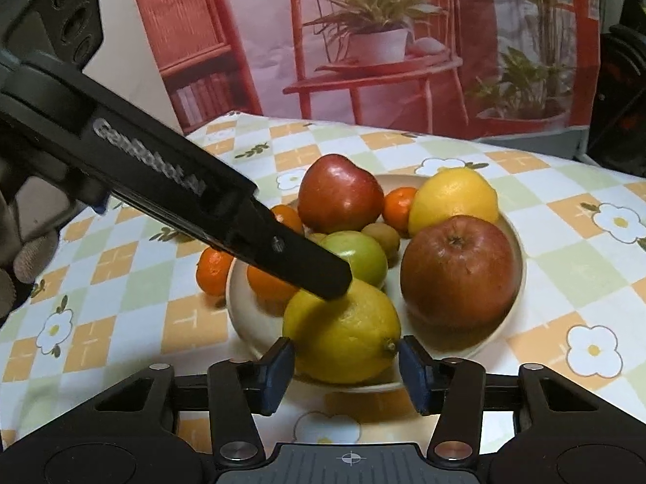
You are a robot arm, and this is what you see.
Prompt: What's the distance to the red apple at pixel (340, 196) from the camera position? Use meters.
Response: About 0.244 m from the camera.

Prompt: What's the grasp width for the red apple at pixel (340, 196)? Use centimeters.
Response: Best guess: 6.0 cm.

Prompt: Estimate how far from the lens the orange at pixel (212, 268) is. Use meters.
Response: It's 0.247 m away.

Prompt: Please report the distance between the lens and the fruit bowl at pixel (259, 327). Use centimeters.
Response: It's 22.2 cm away.

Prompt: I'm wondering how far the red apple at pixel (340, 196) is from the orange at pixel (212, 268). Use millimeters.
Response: Just about 103 mm.

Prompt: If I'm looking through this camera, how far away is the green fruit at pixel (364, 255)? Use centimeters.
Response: The green fruit at pixel (364, 255) sits about 20.9 cm away.

